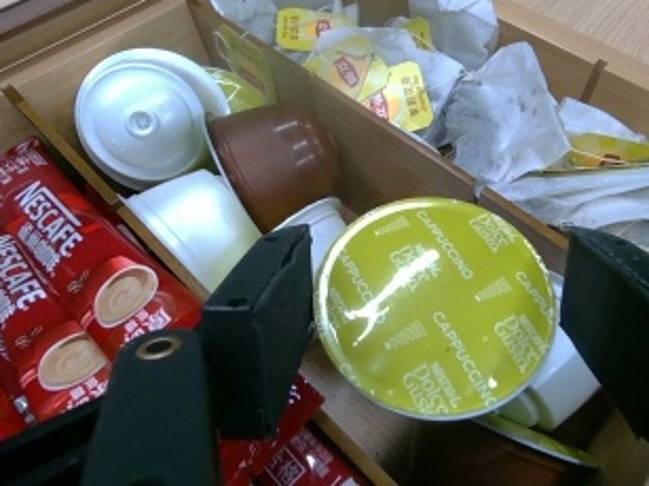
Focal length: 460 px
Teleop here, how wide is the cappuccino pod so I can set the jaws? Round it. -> 5 cm or so.
